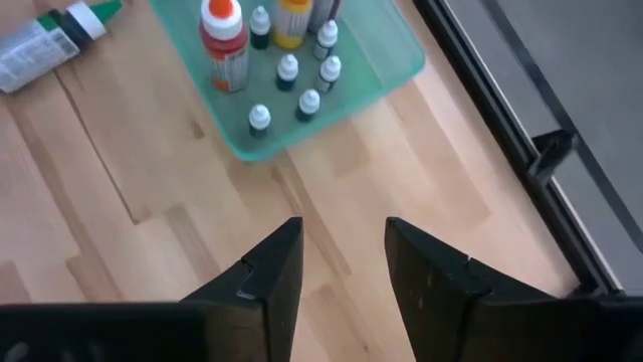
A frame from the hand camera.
[request] If the gripper slid straight sideways into the red bottle at [223, 40], which side of the red bottle at [223, 40], as the camera sees it, would not take the hit, left or right?
[reply] left
[request] Are both of these false from the camera's view: 'the red bottle at [223, 40] is left of the gripper' and 'the gripper is right of the red bottle at [223, 40]'?
[reply] no
